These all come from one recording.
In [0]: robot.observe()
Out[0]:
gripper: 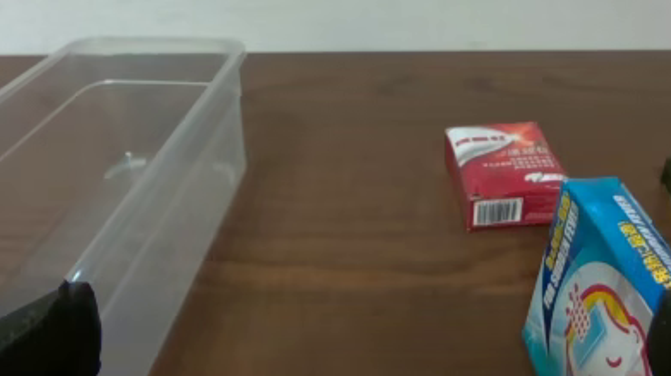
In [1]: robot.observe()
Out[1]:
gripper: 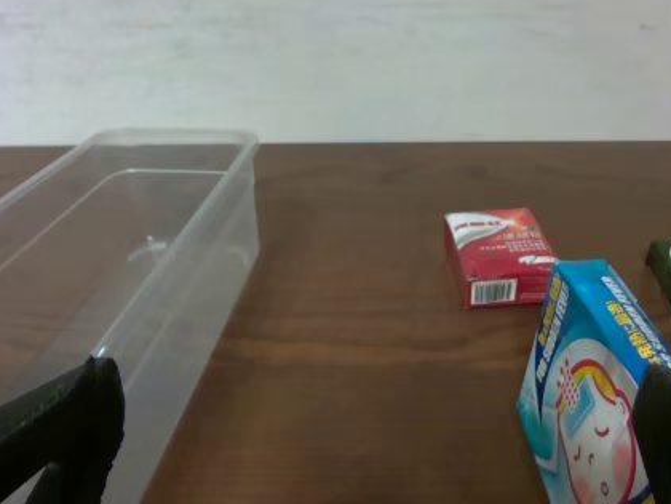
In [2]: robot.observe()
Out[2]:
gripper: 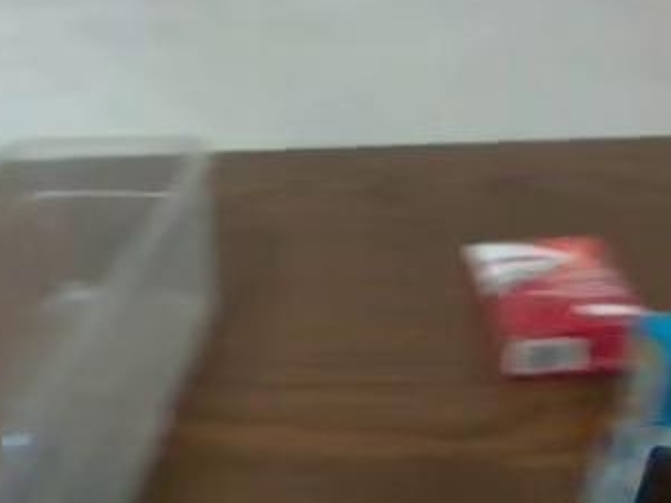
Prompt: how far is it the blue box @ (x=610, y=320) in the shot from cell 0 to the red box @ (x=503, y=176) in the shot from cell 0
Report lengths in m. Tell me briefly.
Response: Roughly 0.160 metres.

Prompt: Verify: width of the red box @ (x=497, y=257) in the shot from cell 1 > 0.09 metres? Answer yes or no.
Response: no

